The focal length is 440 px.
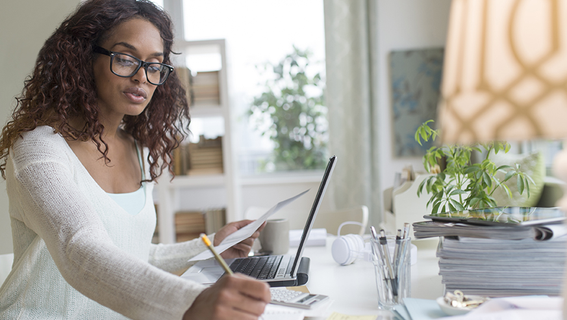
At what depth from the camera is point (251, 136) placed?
3840mm

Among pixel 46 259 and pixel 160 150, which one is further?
pixel 160 150

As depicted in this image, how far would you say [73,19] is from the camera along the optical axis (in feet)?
4.06

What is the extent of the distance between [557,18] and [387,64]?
3170 millimetres

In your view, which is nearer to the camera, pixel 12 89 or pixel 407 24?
pixel 12 89

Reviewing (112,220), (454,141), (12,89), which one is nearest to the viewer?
(454,141)

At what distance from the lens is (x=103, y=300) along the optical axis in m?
0.73

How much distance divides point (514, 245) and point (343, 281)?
0.40 m

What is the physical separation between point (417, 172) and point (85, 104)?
1324 millimetres

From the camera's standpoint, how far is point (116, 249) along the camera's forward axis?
0.76 metres

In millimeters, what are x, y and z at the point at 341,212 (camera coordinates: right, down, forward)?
(283, 253, 2153)

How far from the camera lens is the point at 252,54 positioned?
379 cm

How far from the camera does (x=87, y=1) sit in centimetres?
127

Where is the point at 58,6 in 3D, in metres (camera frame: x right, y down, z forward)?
(-1.12, -0.76, 2.16)

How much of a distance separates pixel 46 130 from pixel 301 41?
297 cm

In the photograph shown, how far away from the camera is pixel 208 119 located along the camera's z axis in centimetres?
375

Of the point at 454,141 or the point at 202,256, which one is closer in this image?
the point at 454,141

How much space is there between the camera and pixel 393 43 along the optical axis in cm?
345

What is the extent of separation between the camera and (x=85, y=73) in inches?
47.3

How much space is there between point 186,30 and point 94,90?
274cm

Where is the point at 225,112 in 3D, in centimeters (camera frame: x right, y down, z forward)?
(-40, -33, 301)

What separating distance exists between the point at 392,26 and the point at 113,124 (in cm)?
269

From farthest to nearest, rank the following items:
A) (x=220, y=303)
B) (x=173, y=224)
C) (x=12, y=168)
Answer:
(x=173, y=224)
(x=12, y=168)
(x=220, y=303)
